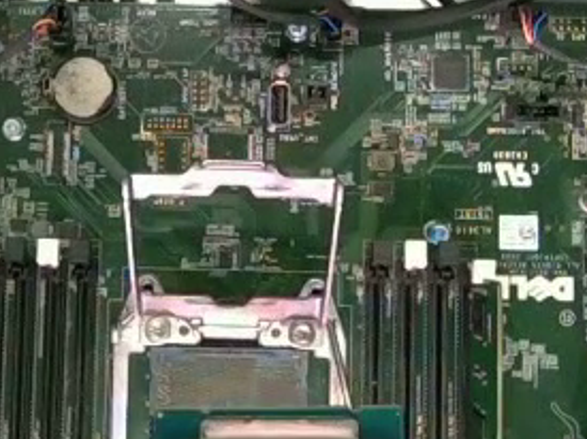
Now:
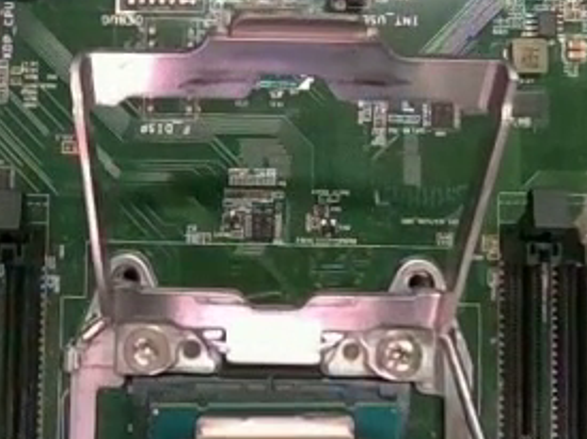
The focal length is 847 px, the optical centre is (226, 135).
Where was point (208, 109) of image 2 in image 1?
[193, 197]
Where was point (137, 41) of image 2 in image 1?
[153, 150]
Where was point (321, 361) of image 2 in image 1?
[257, 337]
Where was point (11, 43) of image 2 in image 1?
[79, 150]
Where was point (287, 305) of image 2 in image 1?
[238, 305]
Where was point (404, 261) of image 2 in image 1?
[308, 280]
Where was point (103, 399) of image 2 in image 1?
[132, 359]
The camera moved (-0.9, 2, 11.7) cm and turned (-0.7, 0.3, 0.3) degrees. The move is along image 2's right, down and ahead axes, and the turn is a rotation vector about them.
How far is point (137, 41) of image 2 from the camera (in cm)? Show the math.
Match in image 1: (153, 150)
Lens distortion: small
Without the rotation = (153, 150) rotated by (0.7, -0.3, -0.3) degrees = (149, 140)
Disparity in y = 140 − 41 = 99 px
Pixels from centre = 140 − 135 = 5 px
Depth = (focal length × move down − pixels from centre × move ahead) ÷ disparity = (847 × 2 − 5 × 11.7) ÷ 99 = (1694 − 58.5) ÷ 99 = 1635.5 ÷ 99 = 16.5 cm
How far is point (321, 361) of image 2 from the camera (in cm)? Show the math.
Match in image 1: (257, 337)
Lens distortion: small
Without the rotation = (257, 337) rotated by (0.7, -0.3, -0.3) degrees = (254, 326)
Disparity in x = 254 − 321 = -67 px
Pixels from centre = 254 − 226 = 28 px
Depth = (focal length × move right − pixels from centre × move ahead) ÷ disparity = (847 × (-0.9) − 28 × 11.7) ÷ (-67) = (-762.3 − 327.6) ÷ (-67) = -1089.9 ÷ (-67) = 16.3 cm
